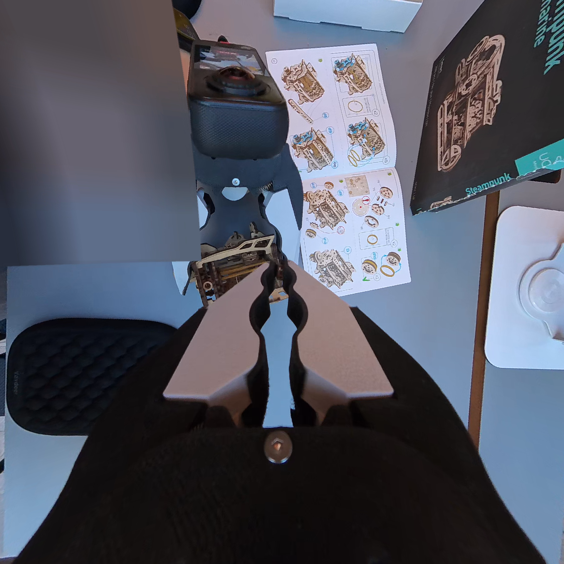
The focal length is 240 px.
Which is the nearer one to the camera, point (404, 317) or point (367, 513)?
point (367, 513)

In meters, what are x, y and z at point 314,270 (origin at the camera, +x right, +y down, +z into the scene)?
(0.042, -0.014, 0.301)

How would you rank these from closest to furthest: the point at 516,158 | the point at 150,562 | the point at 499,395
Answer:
the point at 150,562
the point at 516,158
the point at 499,395

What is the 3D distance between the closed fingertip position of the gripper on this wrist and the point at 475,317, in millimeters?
333

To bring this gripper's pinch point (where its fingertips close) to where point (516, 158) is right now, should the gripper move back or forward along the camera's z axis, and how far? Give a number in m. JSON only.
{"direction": "forward", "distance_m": 0.029}

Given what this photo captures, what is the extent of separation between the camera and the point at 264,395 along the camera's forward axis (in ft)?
0.961

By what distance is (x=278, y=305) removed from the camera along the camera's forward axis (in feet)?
0.977

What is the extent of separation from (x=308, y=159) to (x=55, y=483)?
48.2 cm

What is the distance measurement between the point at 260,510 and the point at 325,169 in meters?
0.317

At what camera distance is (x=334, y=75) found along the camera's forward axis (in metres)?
0.293

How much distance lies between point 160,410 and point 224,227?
0.815ft

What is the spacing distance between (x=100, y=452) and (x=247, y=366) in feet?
0.123

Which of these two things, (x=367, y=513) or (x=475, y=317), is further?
(x=475, y=317)

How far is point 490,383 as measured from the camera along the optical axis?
33.9 cm

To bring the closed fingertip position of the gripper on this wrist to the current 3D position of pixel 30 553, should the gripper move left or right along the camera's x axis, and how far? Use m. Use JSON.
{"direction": "left", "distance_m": 0.041}

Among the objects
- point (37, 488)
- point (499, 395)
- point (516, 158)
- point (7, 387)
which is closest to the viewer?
point (516, 158)

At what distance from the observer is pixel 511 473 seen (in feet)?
1.146

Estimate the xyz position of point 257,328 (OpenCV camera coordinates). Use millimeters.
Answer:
(-10, 20, 101)

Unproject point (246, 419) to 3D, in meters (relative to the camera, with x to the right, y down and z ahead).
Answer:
(-0.044, 0.170, 0.291)

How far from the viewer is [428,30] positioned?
306 mm

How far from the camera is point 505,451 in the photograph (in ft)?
1.137

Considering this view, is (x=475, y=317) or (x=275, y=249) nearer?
(x=275, y=249)

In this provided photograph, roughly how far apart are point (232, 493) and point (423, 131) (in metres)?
0.402

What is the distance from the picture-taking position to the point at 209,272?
221mm

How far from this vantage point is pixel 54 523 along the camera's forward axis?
43mm

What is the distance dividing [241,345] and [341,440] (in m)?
0.040

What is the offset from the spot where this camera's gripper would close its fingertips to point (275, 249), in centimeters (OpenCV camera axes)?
(-0.5, -1.8, 7.7)
